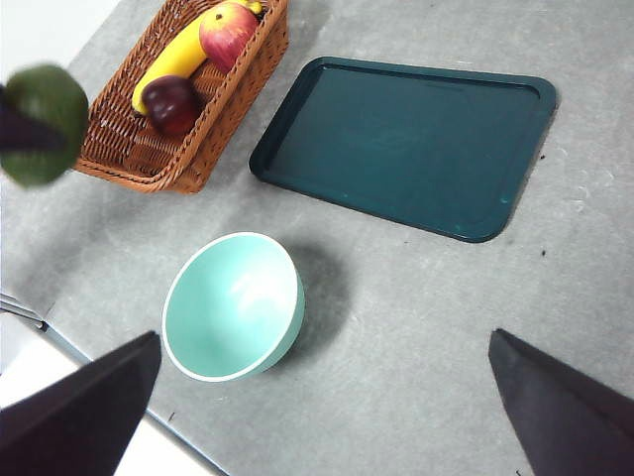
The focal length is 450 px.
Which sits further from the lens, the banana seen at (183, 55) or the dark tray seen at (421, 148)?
banana
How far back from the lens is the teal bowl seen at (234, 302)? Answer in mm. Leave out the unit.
402
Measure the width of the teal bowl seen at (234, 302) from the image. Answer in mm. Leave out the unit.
116
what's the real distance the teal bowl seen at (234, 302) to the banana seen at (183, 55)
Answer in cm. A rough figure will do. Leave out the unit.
31
